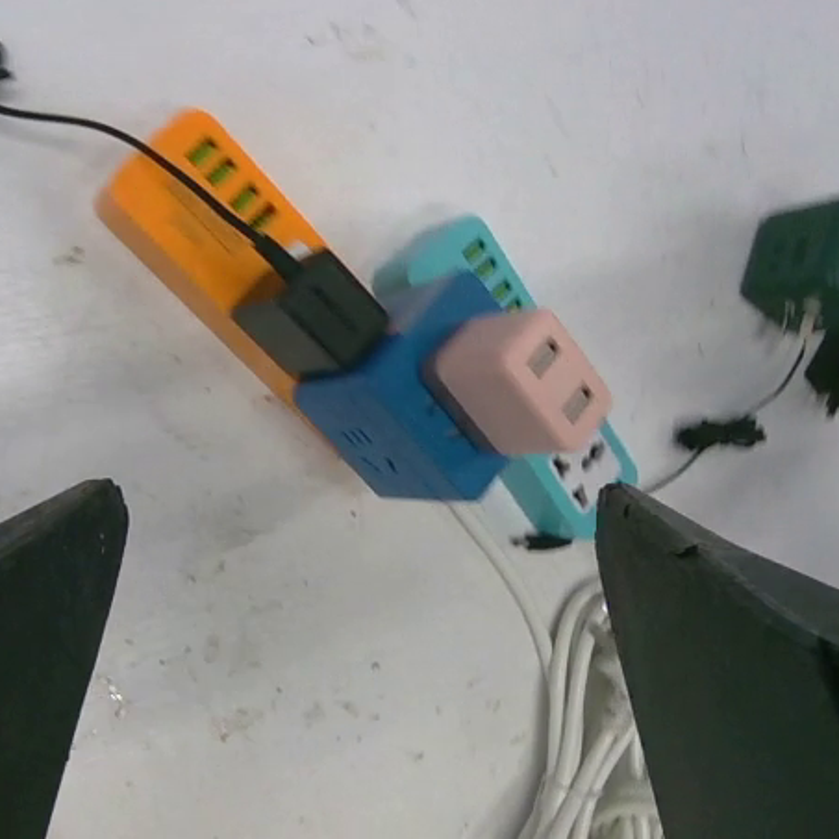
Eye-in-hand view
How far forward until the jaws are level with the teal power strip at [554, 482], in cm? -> Projected onto the approach axis, the distance from the fingertips to the teal power strip at [554, 482] comes to 12.5 cm.
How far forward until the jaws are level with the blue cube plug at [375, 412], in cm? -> Projected onto the approach axis, the distance from the fingertips to the blue cube plug at [375, 412] comes to 8.3 cm.
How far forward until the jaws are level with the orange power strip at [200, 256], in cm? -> Projected onto the approach axis, the distance from the fingertips to the orange power strip at [200, 256] comes to 14.1 cm.
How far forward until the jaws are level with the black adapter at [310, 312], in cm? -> Projected onto the approach axis, the distance from the fingertips to the black adapter at [310, 312] comes to 10.4 cm.
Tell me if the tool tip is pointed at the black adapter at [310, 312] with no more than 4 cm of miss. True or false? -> false
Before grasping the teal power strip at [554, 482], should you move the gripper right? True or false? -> true
